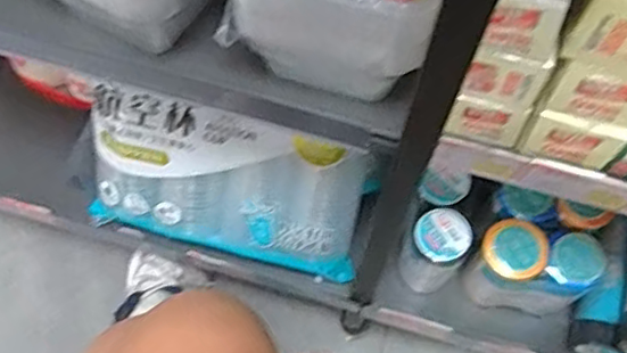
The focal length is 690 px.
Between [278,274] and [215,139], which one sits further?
[278,274]

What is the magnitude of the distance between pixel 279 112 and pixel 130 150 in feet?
0.771

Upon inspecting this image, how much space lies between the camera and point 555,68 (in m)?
0.362

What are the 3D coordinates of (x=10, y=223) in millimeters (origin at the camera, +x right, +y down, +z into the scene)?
(-376, 59, 863)

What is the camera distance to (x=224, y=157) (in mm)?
631

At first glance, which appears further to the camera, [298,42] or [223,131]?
[223,131]

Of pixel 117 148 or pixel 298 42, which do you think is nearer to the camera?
pixel 298 42

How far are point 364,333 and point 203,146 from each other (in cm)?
33.7

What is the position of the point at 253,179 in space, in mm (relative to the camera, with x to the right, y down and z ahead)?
(-57, 3, 654)

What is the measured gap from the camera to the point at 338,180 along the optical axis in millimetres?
640

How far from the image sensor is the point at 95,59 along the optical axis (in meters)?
0.475

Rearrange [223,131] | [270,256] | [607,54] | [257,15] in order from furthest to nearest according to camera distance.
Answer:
[270,256], [223,131], [257,15], [607,54]

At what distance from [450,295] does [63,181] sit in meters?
0.423

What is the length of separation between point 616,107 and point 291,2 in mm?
184

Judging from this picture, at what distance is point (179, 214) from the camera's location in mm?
669

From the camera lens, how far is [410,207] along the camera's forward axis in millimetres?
641

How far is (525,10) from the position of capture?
1.074ft

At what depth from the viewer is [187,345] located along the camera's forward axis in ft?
1.102

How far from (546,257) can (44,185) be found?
517 millimetres

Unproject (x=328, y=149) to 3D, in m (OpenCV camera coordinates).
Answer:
(0.013, -0.023, 0.600)

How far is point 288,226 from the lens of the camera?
657 mm

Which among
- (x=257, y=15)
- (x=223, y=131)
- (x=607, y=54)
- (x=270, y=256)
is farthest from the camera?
(x=270, y=256)

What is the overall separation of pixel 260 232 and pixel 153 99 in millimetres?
158
